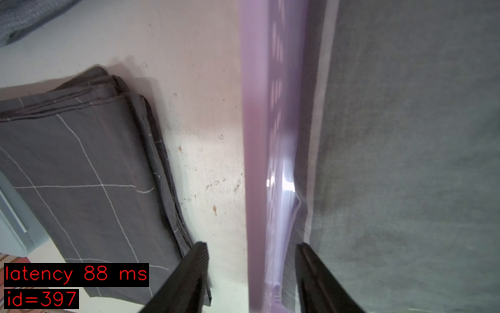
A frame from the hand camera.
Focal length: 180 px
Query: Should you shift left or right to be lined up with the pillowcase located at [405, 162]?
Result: right
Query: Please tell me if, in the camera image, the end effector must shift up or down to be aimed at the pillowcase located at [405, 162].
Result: up
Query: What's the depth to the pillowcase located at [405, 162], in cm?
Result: 8.9
